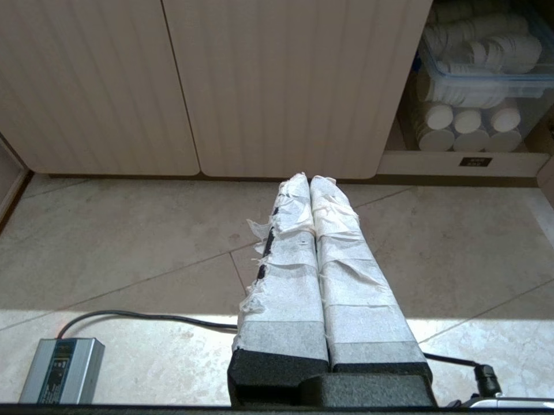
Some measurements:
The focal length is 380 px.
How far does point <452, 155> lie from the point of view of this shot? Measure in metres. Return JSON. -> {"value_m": 0.881}
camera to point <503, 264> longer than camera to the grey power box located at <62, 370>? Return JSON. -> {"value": true}
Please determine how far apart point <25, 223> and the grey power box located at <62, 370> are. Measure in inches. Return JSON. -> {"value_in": 16.4}
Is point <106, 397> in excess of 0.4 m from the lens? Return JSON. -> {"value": true}
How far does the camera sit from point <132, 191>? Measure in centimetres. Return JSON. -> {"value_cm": 95.3}
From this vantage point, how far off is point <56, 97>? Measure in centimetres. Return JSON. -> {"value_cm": 74.0}
